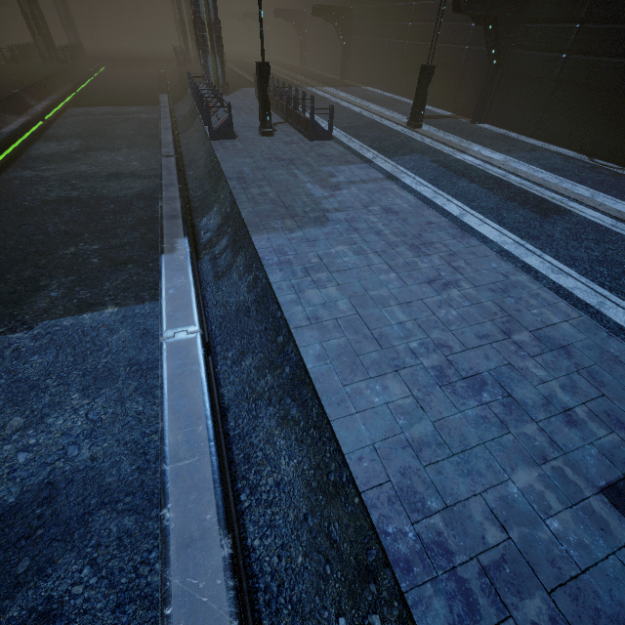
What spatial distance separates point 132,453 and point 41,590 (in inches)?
60.1

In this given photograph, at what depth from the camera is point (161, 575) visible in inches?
117

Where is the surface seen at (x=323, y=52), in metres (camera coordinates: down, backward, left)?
(-27.61, -33.16, -1.19)

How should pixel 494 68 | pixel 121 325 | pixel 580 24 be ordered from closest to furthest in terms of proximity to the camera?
pixel 121 325 < pixel 580 24 < pixel 494 68

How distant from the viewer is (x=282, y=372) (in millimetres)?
4910

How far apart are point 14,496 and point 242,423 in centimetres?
298

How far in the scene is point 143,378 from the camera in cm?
546

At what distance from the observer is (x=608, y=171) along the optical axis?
11.6 meters

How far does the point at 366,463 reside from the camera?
3463 millimetres

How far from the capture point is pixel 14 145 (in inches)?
555

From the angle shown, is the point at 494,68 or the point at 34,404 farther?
the point at 494,68

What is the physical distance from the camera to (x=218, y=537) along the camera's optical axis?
10.5ft

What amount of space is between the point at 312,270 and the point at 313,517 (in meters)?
4.08

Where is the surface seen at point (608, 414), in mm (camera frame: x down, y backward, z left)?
(1315, -4027, -3820)

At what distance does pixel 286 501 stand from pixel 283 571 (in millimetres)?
673

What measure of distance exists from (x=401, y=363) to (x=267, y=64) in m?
12.9

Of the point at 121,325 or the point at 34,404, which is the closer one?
the point at 34,404

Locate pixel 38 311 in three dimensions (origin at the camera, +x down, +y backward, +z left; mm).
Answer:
(-31, -6609, 5794)

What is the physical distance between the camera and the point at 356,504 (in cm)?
330

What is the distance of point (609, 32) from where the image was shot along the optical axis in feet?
37.8

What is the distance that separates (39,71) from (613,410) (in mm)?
40691

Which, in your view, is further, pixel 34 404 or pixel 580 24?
pixel 580 24

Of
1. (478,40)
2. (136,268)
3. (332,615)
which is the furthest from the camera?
(478,40)
